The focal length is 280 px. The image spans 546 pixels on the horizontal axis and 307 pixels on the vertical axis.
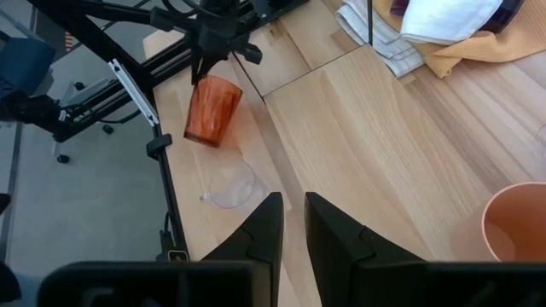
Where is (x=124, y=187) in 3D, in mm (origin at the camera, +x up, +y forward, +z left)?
(-196, 1696, 890)

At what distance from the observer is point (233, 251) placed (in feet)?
0.204

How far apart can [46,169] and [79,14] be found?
2037 millimetres

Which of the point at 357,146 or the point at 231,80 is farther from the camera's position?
the point at 231,80

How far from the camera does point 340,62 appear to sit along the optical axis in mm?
460

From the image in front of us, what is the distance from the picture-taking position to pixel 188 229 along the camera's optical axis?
1.593 feet

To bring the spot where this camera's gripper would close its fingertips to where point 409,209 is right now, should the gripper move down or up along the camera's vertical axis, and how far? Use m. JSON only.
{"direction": "down", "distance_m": 0.049}

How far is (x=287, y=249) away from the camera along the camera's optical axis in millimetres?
419

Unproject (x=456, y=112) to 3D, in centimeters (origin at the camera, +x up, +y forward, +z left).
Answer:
(6.5, 41.3, -27.9)

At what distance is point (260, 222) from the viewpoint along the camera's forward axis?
0.078 metres

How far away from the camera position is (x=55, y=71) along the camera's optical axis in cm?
244.2

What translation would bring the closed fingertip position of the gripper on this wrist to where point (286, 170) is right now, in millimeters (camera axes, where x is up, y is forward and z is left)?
(-8, 357, -16)

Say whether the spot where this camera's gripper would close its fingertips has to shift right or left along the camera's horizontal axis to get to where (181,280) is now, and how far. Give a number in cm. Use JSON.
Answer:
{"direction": "left", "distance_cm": 2.2}

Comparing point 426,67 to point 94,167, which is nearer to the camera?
point 426,67

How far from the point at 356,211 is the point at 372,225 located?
0.027 metres

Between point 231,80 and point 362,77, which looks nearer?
point 362,77

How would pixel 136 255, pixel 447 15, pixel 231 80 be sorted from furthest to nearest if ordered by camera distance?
pixel 136 255 > pixel 231 80 > pixel 447 15

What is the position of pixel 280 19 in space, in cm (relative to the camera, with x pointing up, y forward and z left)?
(29.7, 60.4, -2.2)

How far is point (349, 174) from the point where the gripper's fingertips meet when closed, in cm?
29.6

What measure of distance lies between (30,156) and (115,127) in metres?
0.832

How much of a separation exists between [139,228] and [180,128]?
1197 millimetres

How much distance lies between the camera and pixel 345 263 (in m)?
0.066

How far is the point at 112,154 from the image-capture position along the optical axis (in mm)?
1841

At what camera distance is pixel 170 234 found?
47.5cm

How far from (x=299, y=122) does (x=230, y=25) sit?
176 mm

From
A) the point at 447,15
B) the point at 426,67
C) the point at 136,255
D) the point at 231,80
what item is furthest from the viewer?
the point at 136,255

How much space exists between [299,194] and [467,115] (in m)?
0.276
